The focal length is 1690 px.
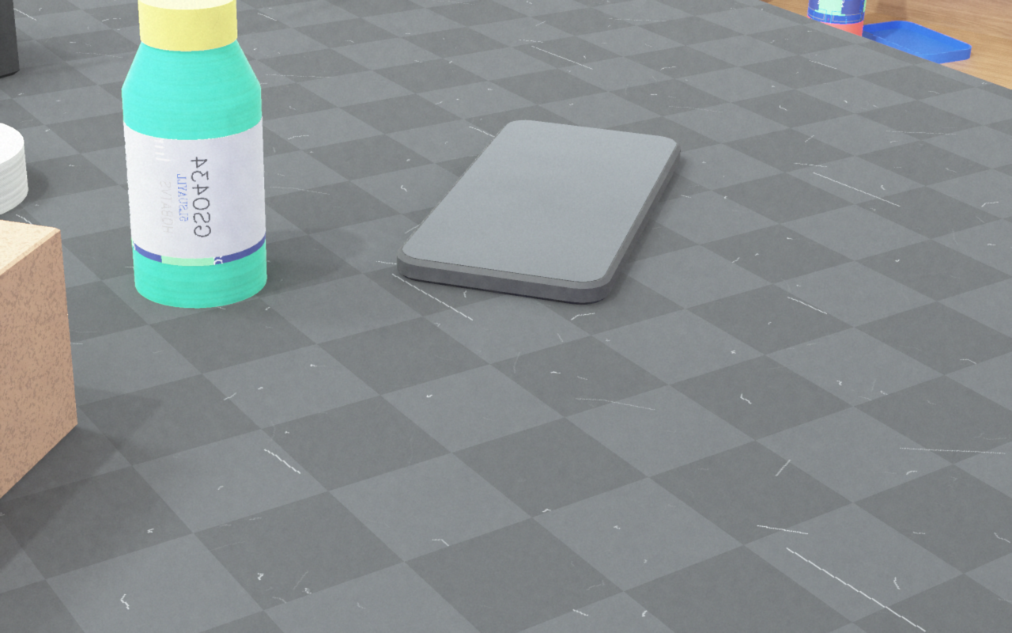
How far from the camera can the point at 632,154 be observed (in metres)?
0.67

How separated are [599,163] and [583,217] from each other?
0.187ft

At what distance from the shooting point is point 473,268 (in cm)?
56.7

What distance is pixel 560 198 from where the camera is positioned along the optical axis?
626mm

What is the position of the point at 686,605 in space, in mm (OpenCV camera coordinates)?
(44, 70, 411)

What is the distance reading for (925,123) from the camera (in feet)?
2.43

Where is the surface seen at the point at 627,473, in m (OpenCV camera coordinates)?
(0.033, 0.043, 0.466)

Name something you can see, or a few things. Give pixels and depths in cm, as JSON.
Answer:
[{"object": "bottle", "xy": [194, 157], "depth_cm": 52.8}]

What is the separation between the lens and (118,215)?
0.62 metres

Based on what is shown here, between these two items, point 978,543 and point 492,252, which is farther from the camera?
point 492,252

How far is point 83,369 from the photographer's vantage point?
510mm

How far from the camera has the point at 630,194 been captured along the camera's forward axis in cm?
63.2

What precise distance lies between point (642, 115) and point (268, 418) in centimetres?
30.6

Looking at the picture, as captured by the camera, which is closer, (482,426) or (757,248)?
(482,426)

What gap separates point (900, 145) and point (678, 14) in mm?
207

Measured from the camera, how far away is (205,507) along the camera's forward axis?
1.454 ft

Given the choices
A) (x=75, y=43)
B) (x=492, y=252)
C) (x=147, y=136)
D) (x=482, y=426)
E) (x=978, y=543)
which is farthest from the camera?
(x=75, y=43)

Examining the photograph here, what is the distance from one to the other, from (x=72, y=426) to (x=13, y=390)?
0.04 m
